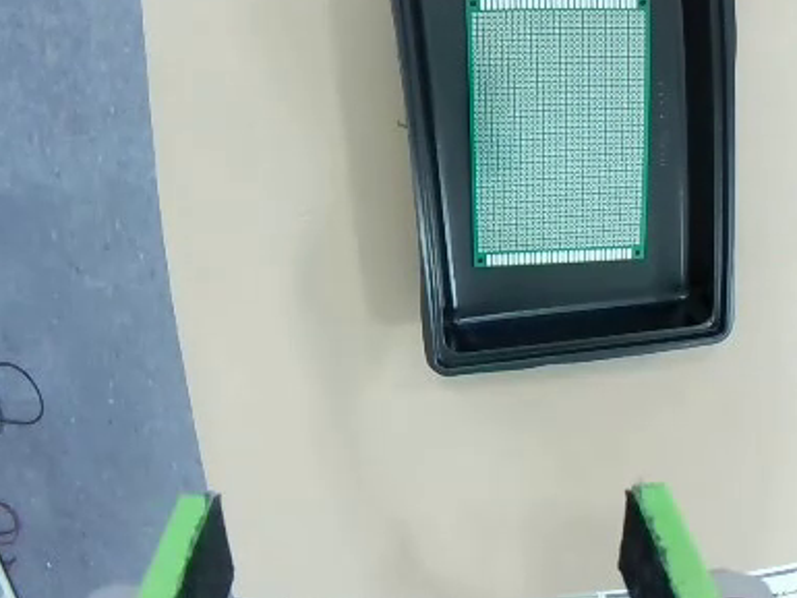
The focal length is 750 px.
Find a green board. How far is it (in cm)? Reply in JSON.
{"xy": [559, 61], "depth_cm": 30.5}
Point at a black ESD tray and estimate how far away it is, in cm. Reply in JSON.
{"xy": [491, 317], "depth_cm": 34.3}
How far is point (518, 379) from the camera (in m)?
0.36
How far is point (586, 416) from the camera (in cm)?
36.8
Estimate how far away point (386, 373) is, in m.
0.36
